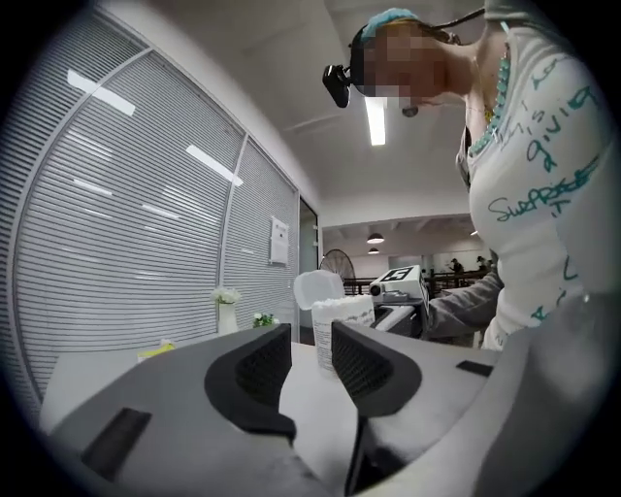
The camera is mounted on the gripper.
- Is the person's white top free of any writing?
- No, it has writing on it.
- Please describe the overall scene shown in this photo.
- The photo shows an indoor space viewed through a wide-angle lens, with dark gripper jaws in the foreground near a white container with an open lid on a white table. A person wearing a white top with green lettering and a head-mounted device stands on the right. Glass partitions with horizontal blinds line the left side, and a larger room is visible in the background.
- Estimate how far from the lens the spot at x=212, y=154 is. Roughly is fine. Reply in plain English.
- Looking through the camera, the spot at x=212, y=154 is about 3 ft away.
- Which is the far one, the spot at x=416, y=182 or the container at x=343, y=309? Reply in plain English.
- Of the spot at x=416, y=182 and the container at x=343, y=309, the one with the larger depth is the spot at x=416, y=182.
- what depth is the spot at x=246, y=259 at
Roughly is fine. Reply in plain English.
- The spot at x=246, y=259 appears at a camera distance of 4 ft.
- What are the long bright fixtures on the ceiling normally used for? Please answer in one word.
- Lighting
